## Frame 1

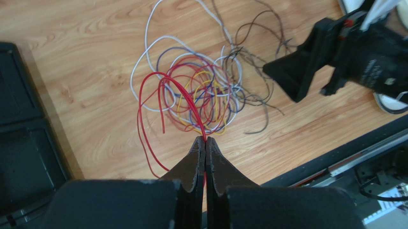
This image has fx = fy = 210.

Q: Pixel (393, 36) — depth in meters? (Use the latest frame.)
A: 0.208
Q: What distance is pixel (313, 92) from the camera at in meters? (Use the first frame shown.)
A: 0.398
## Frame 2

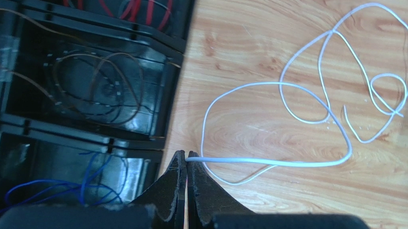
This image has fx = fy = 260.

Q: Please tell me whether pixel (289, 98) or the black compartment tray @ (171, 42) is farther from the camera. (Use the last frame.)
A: pixel (289, 98)
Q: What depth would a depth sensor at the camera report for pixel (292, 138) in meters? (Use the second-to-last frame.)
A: 0.395
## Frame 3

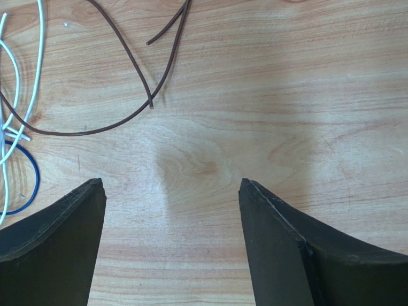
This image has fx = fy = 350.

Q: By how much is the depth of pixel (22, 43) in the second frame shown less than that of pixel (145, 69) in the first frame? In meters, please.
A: 0.097
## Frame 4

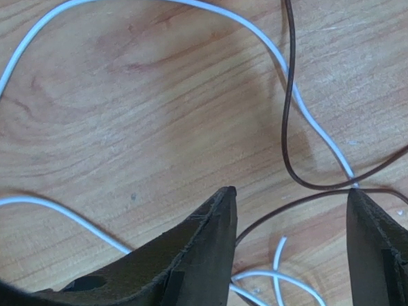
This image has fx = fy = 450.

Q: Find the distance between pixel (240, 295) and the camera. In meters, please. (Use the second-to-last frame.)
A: 0.187
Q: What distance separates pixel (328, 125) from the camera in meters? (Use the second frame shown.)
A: 0.379
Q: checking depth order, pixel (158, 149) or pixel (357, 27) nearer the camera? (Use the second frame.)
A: pixel (158, 149)
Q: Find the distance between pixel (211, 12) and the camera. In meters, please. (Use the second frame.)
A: 0.359
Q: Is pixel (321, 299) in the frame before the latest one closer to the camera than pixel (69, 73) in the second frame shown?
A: Yes
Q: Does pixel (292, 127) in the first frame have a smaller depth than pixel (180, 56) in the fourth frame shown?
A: No
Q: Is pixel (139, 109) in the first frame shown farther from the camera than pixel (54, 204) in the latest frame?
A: Yes
